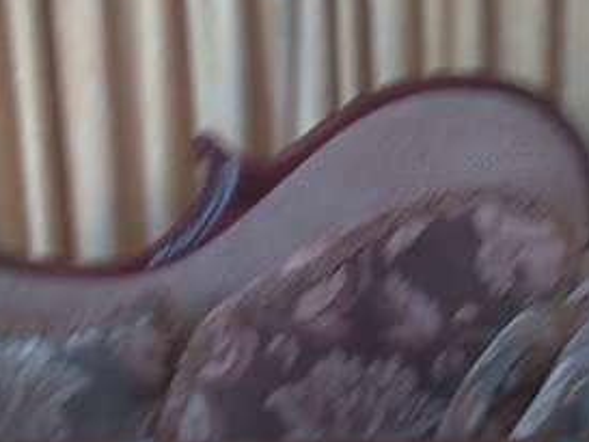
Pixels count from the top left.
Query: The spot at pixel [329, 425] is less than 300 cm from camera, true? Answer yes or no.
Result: yes
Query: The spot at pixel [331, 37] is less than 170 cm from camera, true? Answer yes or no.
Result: no
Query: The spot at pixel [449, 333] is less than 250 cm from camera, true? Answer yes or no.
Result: yes
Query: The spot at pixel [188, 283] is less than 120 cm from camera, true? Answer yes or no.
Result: no
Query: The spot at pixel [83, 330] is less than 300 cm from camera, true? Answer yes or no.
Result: yes
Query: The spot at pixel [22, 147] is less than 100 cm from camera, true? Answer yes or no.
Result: no
